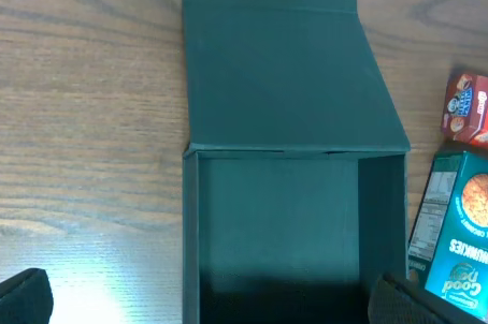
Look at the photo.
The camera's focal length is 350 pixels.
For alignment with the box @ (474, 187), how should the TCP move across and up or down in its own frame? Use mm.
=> 283mm right, 110mm down.
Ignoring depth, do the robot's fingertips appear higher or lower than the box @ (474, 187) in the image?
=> Lower.
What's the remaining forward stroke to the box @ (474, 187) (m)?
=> 0.249m.
